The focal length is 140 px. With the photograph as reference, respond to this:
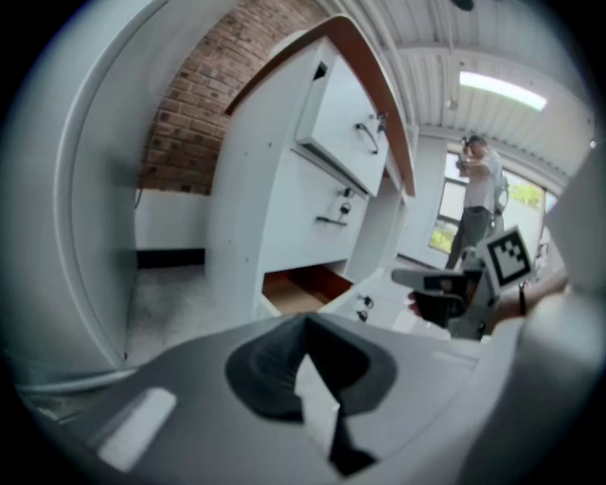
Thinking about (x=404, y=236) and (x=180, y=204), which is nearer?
(x=180, y=204)

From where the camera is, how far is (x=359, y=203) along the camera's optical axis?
36.3 cm

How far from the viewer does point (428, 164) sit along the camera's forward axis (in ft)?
6.880

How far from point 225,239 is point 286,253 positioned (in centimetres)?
17.4

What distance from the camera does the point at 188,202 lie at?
1.703 feet

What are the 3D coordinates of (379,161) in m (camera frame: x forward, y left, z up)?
(0.318, -0.196, 0.206)

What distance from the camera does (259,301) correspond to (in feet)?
0.750

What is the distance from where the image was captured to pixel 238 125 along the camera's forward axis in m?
0.318

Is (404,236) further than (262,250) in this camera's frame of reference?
Yes

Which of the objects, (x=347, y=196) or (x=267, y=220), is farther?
(x=347, y=196)

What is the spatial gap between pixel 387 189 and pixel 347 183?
2.172ft

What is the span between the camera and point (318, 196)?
0.245 meters

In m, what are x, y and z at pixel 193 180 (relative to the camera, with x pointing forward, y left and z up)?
(0.524, 0.494, 0.274)

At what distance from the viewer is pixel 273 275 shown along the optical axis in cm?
47.5

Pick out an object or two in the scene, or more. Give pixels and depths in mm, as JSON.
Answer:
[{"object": "drawer", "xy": [303, 290], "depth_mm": 478}]

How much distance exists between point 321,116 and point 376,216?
80.2cm

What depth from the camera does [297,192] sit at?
0.210m

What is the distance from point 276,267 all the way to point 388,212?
0.811m
